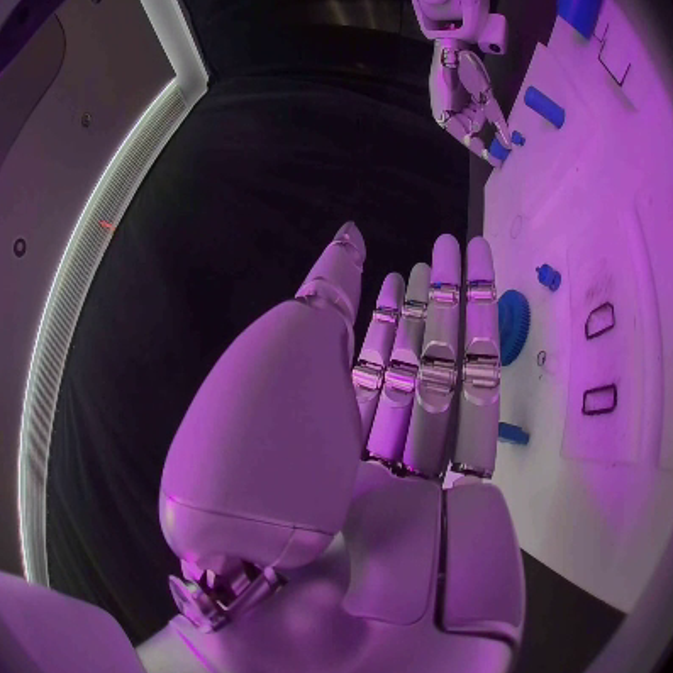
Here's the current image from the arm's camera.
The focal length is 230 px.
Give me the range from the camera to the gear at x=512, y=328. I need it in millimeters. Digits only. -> 214
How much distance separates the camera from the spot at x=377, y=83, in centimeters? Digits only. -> 89.8
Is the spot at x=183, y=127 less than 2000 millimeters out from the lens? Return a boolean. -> true
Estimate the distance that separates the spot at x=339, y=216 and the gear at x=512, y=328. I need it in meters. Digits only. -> 0.659
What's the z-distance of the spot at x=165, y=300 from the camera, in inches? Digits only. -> 29.8
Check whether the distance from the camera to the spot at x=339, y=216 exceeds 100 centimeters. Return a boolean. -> false
